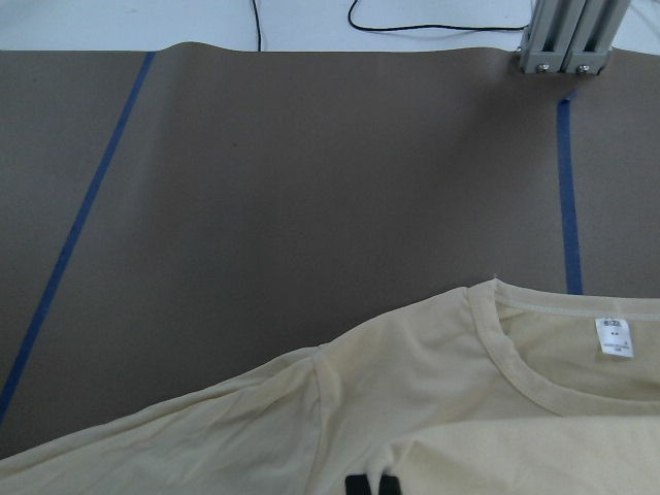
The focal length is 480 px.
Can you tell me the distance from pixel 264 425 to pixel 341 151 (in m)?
0.228

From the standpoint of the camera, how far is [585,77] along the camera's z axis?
0.408 m

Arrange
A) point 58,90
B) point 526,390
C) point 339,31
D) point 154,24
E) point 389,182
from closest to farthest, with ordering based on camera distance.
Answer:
point 526,390
point 389,182
point 58,90
point 339,31
point 154,24

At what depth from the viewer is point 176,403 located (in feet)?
1.070

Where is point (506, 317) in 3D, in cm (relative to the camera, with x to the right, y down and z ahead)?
(12.1, 4.9, 32.9)

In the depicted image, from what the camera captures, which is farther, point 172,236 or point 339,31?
point 339,31

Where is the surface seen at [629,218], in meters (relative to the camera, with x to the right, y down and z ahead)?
(0.218, -0.020, 0.348)

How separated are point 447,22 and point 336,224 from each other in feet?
1.285

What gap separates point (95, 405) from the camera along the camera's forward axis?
1.106ft

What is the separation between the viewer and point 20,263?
39.9 cm

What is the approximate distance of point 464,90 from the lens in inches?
16.61

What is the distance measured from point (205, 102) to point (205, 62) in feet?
0.174

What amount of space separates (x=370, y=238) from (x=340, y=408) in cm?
12.8

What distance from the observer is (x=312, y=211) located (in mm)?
386

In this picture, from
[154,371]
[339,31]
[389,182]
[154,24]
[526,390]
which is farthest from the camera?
[154,24]

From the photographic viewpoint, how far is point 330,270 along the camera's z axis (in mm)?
362

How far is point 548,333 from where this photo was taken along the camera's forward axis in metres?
0.320

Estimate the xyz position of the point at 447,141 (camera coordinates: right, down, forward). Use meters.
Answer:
(0.097, -0.087, 0.400)

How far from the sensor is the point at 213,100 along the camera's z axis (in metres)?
0.455

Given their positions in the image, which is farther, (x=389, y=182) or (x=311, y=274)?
(x=389, y=182)

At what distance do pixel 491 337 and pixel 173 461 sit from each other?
22.4 cm

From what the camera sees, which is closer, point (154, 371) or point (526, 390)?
point (526, 390)

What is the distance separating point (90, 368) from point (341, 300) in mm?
191
